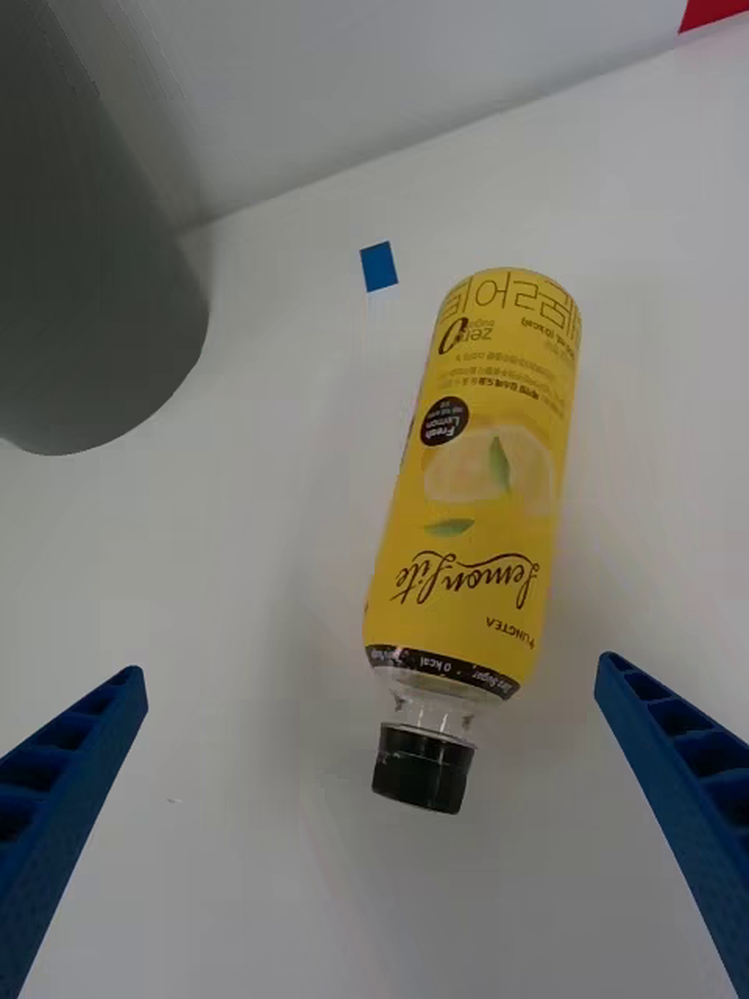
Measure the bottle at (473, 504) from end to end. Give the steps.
Real size ≈ 20.4 cm
Opposite edges: (420, 807), (515, 269)
Size in the image = √((515 − 420)² + (807 − 269)²) = 546 px
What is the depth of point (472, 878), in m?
0.213
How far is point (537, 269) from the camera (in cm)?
32.7
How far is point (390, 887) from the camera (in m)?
0.218
